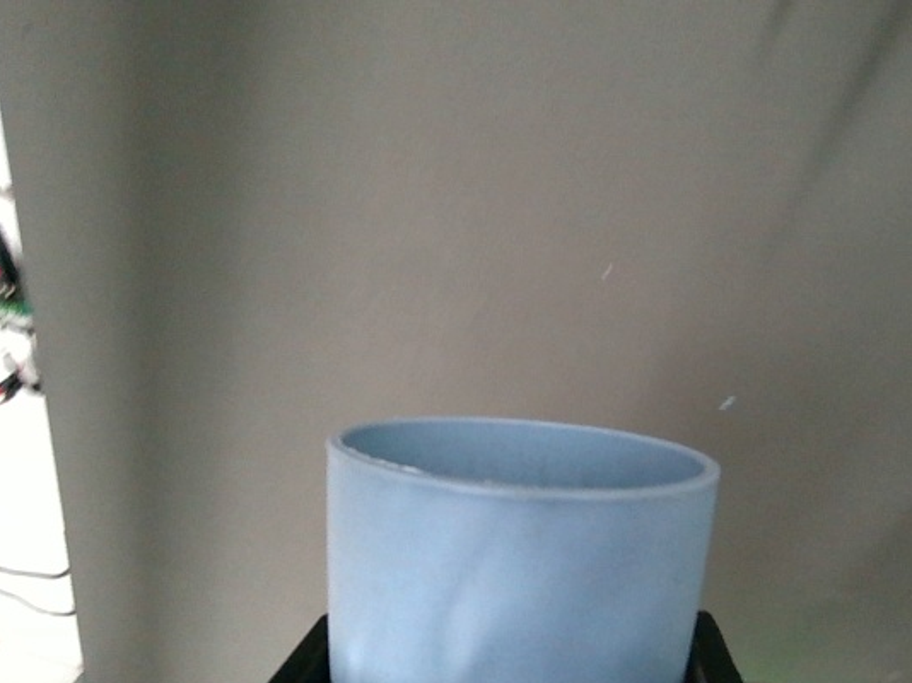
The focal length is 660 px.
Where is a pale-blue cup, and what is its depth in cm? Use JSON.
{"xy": [516, 562], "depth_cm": 10.1}
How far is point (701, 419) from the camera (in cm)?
59.2
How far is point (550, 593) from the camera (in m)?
0.103
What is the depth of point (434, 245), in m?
0.534
